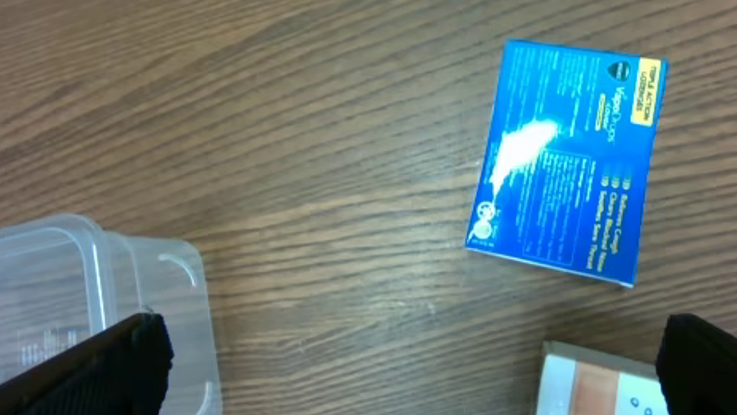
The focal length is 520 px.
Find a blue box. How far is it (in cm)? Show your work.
Position in the image: (558, 210)
Edge pixels: (549, 265), (582, 50)
Span in the image = √((582 − 549)² + (265 − 50)²) = 218 px
Physical span ≈ 11.1 cm
Distance from the camera = focal length × physical span / span in the image = 520 × 11.1 / 218 = 26.5 cm
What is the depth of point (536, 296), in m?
0.276
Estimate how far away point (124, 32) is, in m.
0.350
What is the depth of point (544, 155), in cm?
26.2
